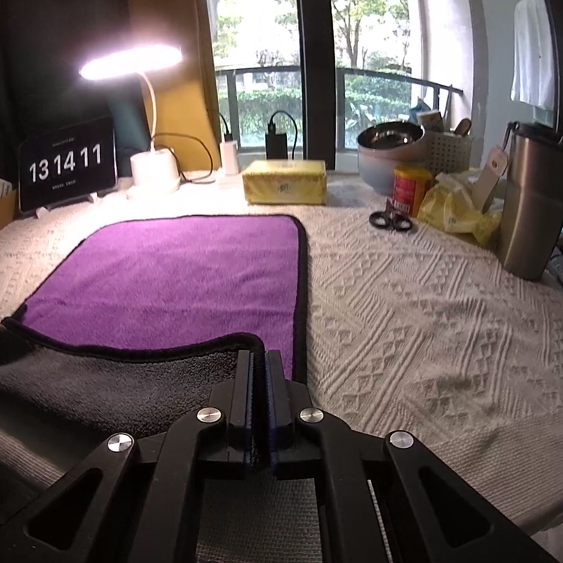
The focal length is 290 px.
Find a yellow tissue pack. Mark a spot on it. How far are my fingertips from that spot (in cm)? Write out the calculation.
Where the fingertips would meet: pixel (259, 361), depth ~ 12.9 cm
Yellow tissue pack: pixel (270, 183), depth ~ 39.9 cm
Ahead = object depth - fingertip depth = 39.9 - 12.9 = 27.0 cm
Right of the fingertips ~ 1.7 cm
Down from the fingertips ~ -17.8 cm
Total distance = sqrt(ahead**2 + right**2 + down**2) = sqrt(27.0**2 + 1.7**2 + (-17.8)**2) = 32.4 cm
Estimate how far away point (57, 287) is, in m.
0.267
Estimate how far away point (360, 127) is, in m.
1.871
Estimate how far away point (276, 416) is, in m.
0.077
